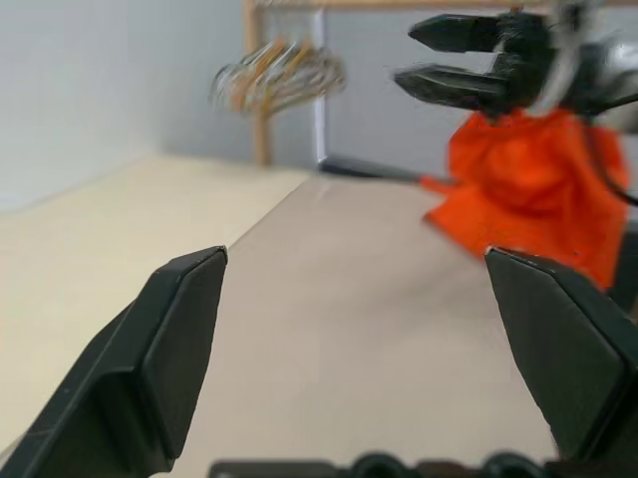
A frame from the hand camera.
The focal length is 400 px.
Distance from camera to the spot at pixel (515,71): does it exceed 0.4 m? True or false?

false

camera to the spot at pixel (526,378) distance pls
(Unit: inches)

3.3 in

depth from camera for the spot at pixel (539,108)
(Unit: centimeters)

28.8 cm

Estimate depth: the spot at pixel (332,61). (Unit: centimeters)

82.9 cm

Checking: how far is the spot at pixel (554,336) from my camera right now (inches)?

3.0 in

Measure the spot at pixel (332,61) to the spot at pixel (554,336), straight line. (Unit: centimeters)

85.0 cm

